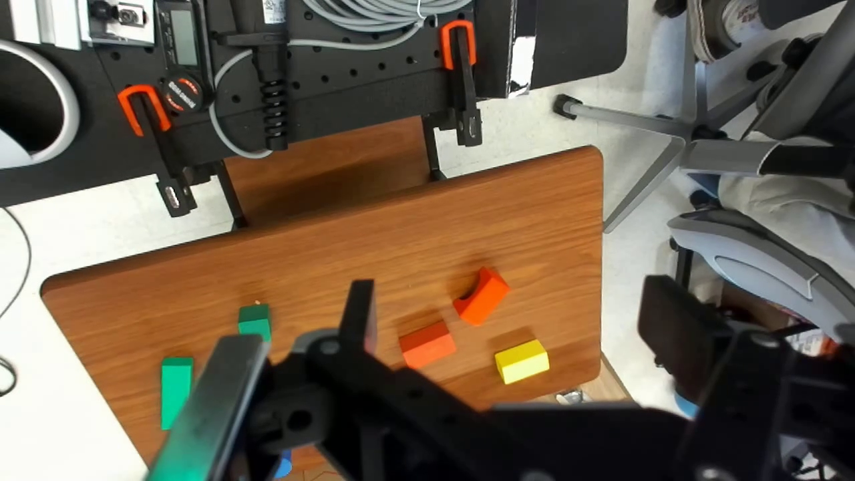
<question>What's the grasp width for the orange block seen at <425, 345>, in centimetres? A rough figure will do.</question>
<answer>4</answer>
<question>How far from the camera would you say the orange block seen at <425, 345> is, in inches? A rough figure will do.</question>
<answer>23</answer>
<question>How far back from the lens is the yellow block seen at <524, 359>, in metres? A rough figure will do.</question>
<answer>0.62</answer>
